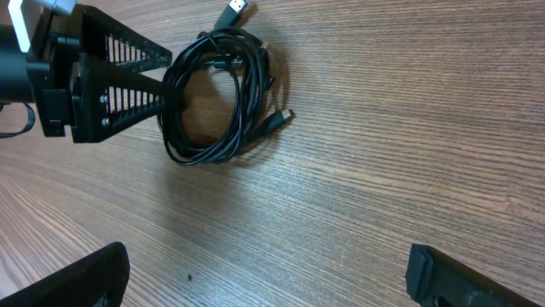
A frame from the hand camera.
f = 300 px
Which of the surface at (214, 19) and the surface at (336, 0) is at the front, depth-wise?
=> the surface at (336, 0)
Which of the surface at (176, 141) and the surface at (20, 293) is at the front, depth-wise?
=> the surface at (20, 293)
Which of the surface at (456, 1) and the surface at (101, 242) is at the front, depth-wise?
=> the surface at (456, 1)
Where along the depth axis is the surface at (173, 148), counting from the camera (cm)? Roughly is fine.
=> roughly 29 cm
distance the surface at (214, 19) and the surface at (456, 1)
Measure in cm. Roughly is fine.
=> roughly 21 cm
What is the true 3D distance from the surface at (101, 242) to the surface at (336, 0) (cm)? Roughly is fine.
=> roughly 34 cm
